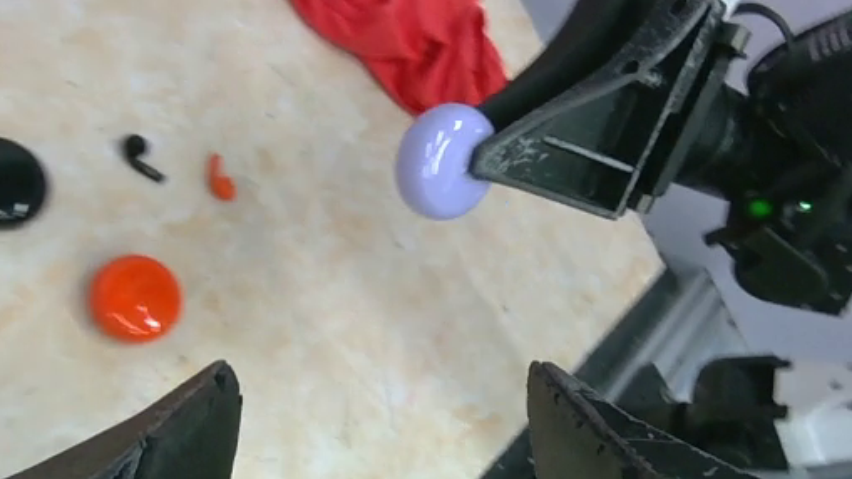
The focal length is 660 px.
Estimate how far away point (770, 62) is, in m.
0.326
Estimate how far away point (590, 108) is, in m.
0.283
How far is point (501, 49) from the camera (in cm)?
67.0
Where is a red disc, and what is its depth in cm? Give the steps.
Position in the image: (134, 295)
Opposite edges: (89, 298), (181, 298)
Size in the image = 181 − 89 = 92 px
True size ≈ 4.8 cm
Depth = focal length × true size / size in the image = 660 × 4.8 / 92 = 34.4 cm
